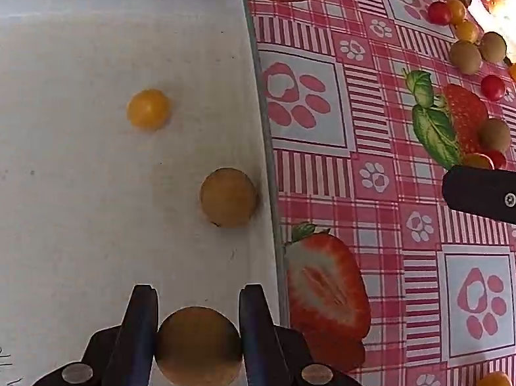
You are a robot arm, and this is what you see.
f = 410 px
<question>If the image is covered over from the bottom upward, is the red cherry tomato near (492,86) hidden before the kiwi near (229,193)?</question>
<answer>no</answer>
<question>A point one quarter of the way from the kiwi toward the red cherry tomato near (492,86) lies on which side of the kiwi, left or right?</question>
<answer>right</answer>
<question>If the image were flipped so that up becomes down, which side of the red cherry tomato near (492,86) would the kiwi be on, left or right?</question>
<answer>left</answer>
<question>Which of the red cherry tomato near (492,86) or the kiwi sits with a smaller gap to the image's lower border?</question>
<answer>the kiwi</answer>
